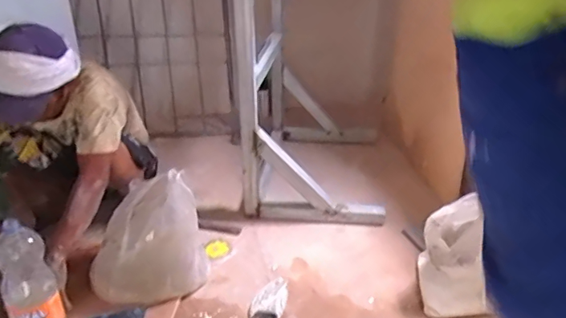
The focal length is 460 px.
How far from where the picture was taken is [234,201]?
71.44 inches

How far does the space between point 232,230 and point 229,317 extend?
39.4 cm

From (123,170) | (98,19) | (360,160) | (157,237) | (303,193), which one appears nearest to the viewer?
(157,237)

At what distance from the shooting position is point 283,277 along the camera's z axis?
4.524ft

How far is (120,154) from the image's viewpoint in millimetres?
1365

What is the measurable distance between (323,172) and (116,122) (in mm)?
959

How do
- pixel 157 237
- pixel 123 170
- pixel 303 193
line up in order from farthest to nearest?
pixel 303 193, pixel 123 170, pixel 157 237

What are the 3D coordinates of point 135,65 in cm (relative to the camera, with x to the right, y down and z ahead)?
(-70.1, -44.7, 229.4)

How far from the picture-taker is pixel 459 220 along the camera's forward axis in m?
1.230

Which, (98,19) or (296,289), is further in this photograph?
(98,19)

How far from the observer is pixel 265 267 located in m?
1.447

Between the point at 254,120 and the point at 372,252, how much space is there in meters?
0.582

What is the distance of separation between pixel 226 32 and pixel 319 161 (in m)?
0.759

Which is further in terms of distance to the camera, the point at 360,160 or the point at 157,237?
the point at 360,160

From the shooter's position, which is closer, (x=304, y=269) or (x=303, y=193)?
(x=304, y=269)

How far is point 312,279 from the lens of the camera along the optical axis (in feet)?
4.563

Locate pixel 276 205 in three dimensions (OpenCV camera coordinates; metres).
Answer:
(-0.021, 0.172, 1.682)

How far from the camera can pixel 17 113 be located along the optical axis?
117.8 centimetres

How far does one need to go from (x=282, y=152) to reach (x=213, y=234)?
1.180ft

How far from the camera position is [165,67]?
2213mm

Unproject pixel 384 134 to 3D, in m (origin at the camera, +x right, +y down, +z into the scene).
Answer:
(0.476, -0.114, 2.120)

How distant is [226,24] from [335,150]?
2.585ft

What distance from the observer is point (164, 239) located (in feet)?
4.105
